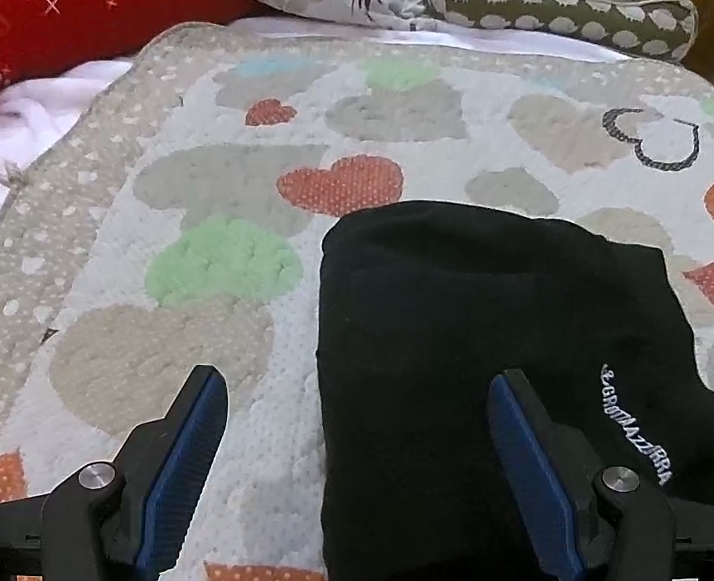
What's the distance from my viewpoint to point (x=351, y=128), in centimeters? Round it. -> Approximately 42 centimeters
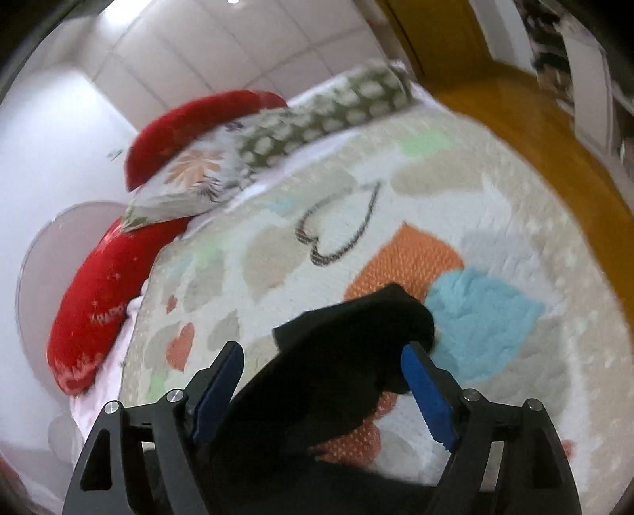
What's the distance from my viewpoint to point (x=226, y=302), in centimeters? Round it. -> Approximately 34 centimeters
